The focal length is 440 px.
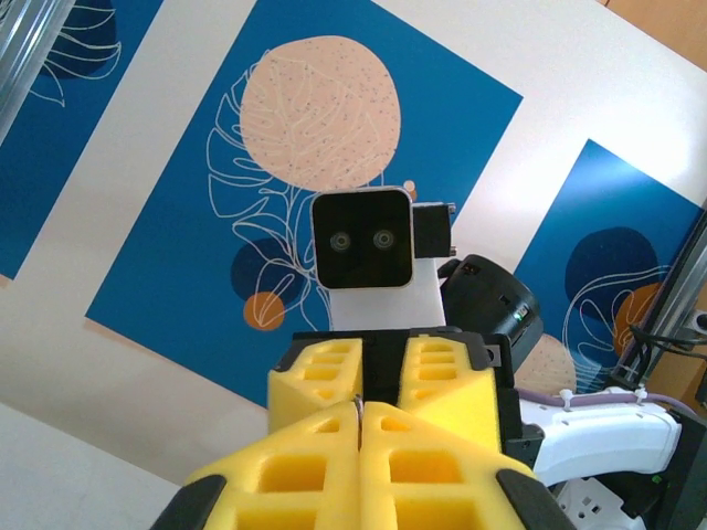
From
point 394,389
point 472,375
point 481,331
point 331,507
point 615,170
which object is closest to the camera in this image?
point 331,507

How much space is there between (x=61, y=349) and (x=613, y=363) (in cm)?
87.1

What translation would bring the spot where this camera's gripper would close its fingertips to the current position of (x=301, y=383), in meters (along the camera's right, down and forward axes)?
(-0.016, -0.002, 0.028)

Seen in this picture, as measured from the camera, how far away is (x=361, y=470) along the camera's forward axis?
0.07 meters

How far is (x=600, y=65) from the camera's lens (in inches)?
26.67

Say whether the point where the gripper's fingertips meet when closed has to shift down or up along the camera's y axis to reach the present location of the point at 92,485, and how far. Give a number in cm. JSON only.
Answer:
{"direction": "down", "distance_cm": 23.6}

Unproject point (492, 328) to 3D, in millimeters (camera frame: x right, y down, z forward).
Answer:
(76, 36, 240)

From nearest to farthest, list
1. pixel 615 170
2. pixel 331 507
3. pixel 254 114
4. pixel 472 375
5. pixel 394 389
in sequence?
pixel 331 507
pixel 472 375
pixel 394 389
pixel 254 114
pixel 615 170

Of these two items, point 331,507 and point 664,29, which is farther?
point 664,29

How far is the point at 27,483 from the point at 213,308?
0.960ft

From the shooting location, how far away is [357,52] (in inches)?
25.44

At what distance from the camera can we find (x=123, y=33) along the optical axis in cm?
61.6

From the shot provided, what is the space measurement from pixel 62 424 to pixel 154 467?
0.15 metres

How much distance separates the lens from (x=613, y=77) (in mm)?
681

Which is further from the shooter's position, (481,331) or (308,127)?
(308,127)

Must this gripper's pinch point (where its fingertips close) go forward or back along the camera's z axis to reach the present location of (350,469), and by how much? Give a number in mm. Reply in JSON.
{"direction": "back", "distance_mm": 28}

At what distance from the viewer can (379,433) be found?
3.01 inches

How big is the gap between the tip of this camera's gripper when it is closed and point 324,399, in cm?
2.1

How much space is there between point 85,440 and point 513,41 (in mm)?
893

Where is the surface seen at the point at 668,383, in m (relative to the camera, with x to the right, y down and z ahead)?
(0.496, 0.189, 0.678)

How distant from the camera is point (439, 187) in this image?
67.0 centimetres

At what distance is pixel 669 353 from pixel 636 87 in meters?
0.43

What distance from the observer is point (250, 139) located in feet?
2.11

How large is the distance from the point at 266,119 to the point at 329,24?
0.17m

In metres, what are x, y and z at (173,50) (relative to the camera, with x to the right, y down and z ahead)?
(-0.261, -0.310, 0.624)

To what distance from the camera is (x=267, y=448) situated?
72mm

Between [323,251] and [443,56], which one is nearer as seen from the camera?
[323,251]
